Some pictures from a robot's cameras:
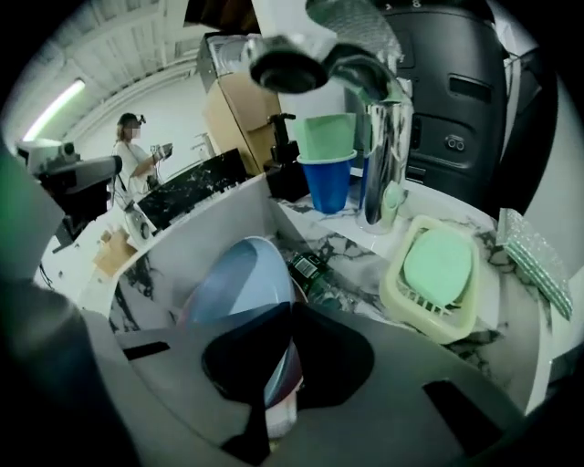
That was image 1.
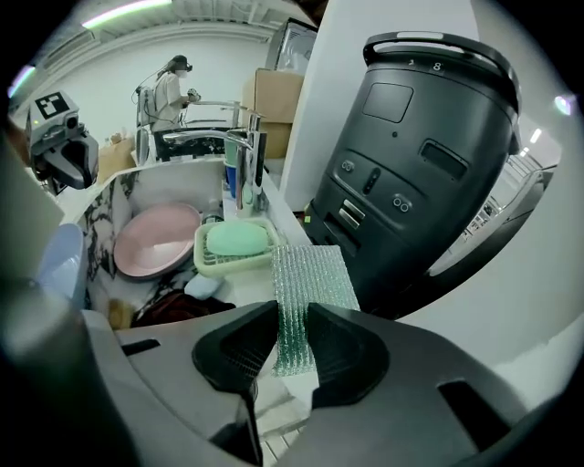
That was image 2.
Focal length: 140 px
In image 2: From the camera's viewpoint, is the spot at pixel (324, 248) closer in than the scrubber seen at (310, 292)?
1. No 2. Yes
1.
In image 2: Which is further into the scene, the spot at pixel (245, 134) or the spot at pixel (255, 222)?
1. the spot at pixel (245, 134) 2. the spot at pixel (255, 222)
2.
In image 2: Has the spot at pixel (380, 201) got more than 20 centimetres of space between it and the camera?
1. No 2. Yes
2.
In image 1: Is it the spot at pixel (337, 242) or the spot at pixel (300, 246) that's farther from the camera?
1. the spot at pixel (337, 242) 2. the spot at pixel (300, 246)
2.
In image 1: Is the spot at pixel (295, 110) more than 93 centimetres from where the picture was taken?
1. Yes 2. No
2.
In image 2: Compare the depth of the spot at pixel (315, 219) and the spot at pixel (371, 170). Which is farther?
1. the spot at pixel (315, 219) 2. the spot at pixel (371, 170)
1.
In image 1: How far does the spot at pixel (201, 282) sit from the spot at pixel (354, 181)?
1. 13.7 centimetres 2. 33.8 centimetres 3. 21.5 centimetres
2.
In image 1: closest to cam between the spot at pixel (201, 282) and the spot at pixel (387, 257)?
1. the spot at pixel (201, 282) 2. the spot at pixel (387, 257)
2.
